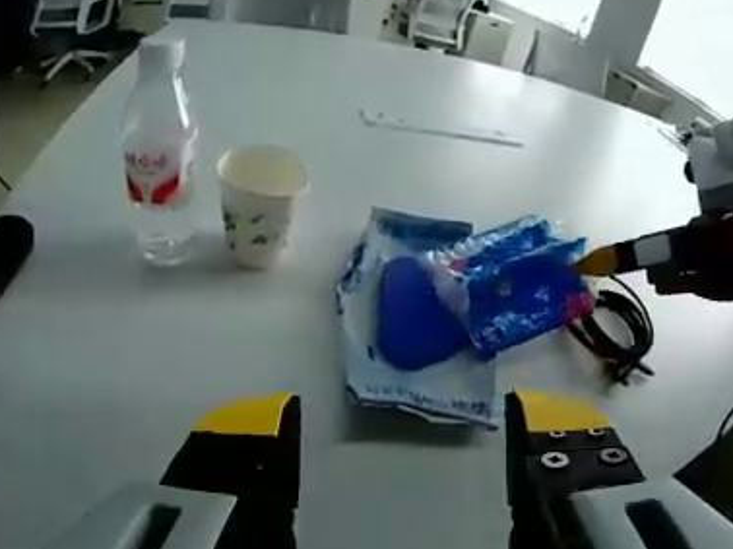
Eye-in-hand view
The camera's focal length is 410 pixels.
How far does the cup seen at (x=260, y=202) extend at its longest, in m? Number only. 0.10
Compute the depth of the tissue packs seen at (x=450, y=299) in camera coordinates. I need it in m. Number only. 0.32
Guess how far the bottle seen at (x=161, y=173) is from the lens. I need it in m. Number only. 0.24
